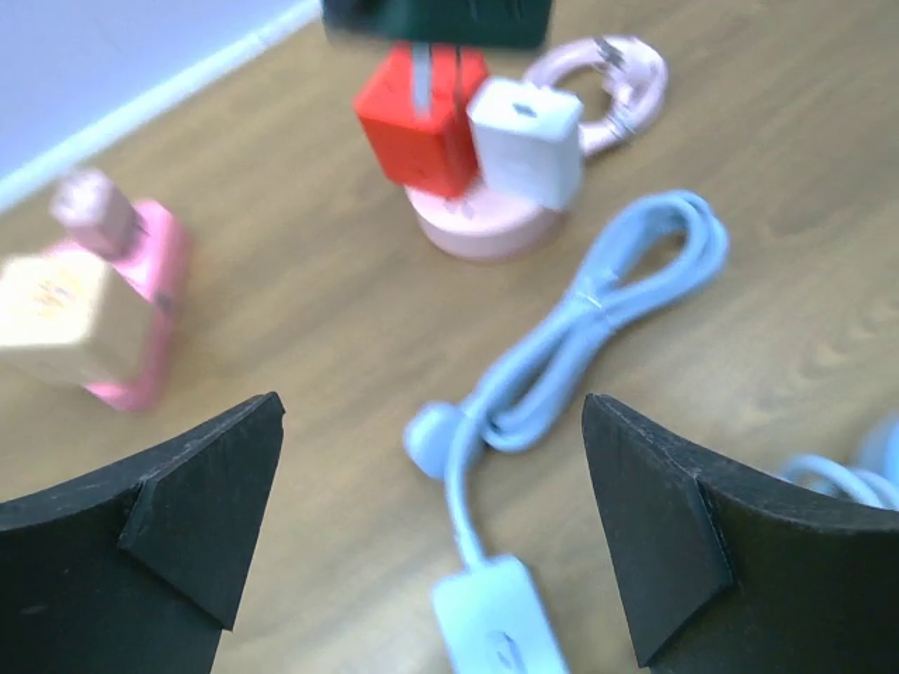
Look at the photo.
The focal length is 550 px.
Along the camera's left-right direction, which way would the plug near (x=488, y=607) have to move to get closer to the beige socket cube near (x=73, y=319): right or left?
A. right
B. left
B. left
Which sideways error, left or right from the camera's view, does the beige socket cube near (x=73, y=319) have when the gripper is the reference?
A. left
B. right
A. left
